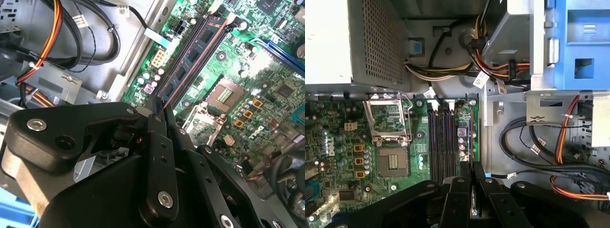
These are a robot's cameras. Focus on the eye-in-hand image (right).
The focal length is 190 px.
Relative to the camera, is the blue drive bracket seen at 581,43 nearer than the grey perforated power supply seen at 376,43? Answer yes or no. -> yes
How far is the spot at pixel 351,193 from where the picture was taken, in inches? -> 10.3 inches
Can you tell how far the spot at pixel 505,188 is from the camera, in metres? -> 0.112 metres
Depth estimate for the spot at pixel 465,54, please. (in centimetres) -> 26.0 centimetres
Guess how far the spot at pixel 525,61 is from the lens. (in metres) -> 0.238 metres
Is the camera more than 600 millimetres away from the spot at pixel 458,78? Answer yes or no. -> no
